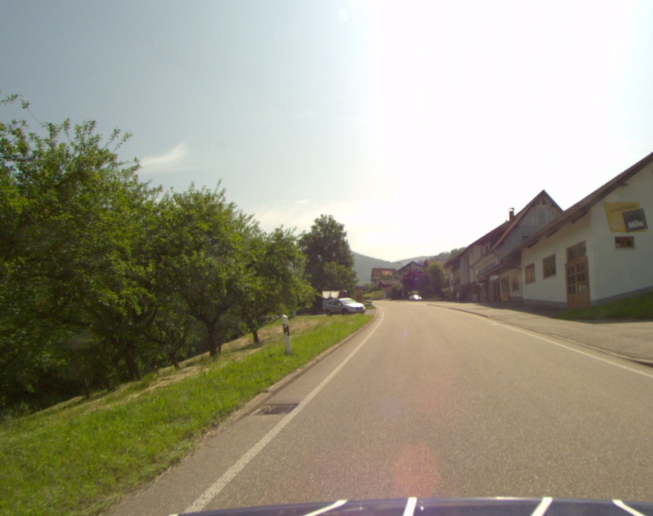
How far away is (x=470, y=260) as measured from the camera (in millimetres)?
66025

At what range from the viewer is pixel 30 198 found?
8.55 meters

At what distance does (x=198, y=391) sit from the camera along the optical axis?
22.8 ft

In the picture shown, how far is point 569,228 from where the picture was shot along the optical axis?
877 inches

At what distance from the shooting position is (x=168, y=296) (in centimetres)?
1374

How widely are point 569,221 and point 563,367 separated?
51.8 feet

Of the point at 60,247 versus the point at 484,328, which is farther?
the point at 484,328

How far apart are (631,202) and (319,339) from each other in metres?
18.6

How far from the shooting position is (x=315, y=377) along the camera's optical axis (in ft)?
28.3

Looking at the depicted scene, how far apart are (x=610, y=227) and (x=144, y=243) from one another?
21.3 metres

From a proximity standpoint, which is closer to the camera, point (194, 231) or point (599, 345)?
point (599, 345)

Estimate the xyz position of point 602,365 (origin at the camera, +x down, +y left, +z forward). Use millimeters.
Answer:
(2320, -6017, 7463)

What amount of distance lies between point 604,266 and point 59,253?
2244 centimetres

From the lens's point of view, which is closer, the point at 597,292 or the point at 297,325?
the point at 597,292

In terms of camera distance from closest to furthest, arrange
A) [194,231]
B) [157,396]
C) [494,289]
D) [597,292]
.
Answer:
[157,396] → [194,231] → [597,292] → [494,289]

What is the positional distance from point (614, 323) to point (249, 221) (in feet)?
49.9

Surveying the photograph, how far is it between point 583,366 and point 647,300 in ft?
38.8

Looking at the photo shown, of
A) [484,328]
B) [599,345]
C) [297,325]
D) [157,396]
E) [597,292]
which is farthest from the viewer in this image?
[297,325]

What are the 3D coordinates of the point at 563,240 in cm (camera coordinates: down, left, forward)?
(-121, -1515, 2305)

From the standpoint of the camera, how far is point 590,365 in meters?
7.63

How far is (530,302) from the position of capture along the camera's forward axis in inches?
1150

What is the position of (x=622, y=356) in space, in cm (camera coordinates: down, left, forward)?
(231, -707, 811)

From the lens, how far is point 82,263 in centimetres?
960
